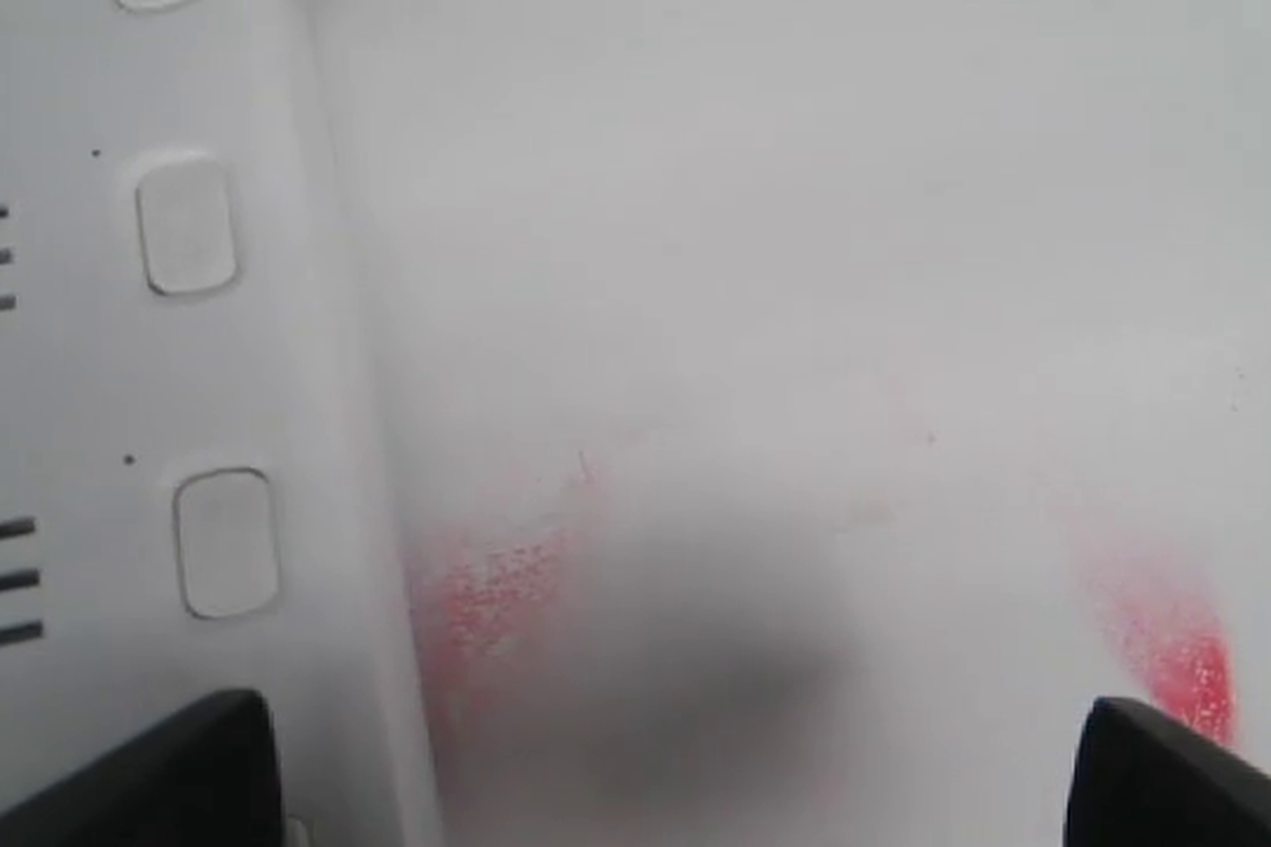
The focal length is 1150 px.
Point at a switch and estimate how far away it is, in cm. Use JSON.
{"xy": [223, 508], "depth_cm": 14.1}
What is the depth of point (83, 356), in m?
0.14
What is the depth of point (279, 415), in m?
0.14
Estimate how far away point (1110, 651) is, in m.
0.17
